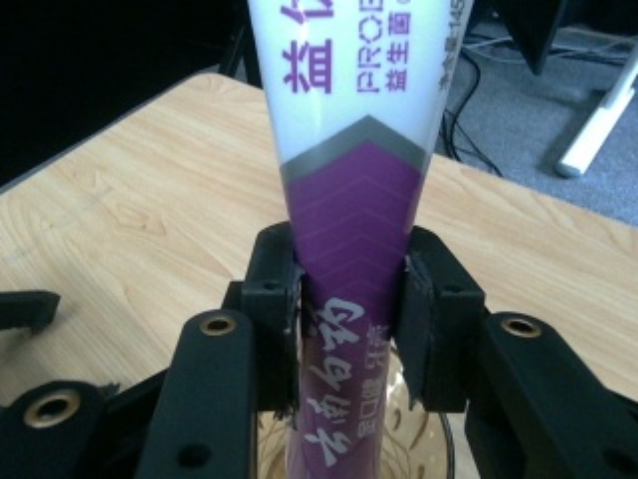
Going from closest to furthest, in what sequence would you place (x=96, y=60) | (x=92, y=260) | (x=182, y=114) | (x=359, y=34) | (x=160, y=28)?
1. (x=359, y=34)
2. (x=92, y=260)
3. (x=182, y=114)
4. (x=96, y=60)
5. (x=160, y=28)

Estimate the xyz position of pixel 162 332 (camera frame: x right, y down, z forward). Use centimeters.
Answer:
(-10.1, 6.0, 27.5)

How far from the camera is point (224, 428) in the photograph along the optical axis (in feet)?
0.165

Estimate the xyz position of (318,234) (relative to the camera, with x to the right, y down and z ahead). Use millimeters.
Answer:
(0, -1, 81)

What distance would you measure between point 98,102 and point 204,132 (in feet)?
3.067

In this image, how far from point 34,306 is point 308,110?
10.64 inches

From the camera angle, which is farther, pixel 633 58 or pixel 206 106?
pixel 633 58

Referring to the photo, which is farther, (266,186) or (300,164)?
(266,186)

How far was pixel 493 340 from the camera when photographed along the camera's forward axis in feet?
0.222

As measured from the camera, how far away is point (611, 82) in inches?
59.41

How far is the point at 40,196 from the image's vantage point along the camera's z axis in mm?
368

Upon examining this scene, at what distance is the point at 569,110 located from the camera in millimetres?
1425

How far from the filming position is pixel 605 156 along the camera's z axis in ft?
4.154

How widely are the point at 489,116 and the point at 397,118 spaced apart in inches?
59.47

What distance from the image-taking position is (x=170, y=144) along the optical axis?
0.406 m

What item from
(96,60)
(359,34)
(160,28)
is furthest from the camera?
(160,28)

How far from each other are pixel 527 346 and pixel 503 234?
269mm

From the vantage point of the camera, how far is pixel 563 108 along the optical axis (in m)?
1.432

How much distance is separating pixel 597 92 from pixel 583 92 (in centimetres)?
4.3

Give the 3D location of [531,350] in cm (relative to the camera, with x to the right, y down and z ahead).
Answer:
(3.1, 1.6, 6.5)

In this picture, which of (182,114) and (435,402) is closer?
(435,402)

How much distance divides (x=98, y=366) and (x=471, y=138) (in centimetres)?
131.8

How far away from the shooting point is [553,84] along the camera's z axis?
152.8cm
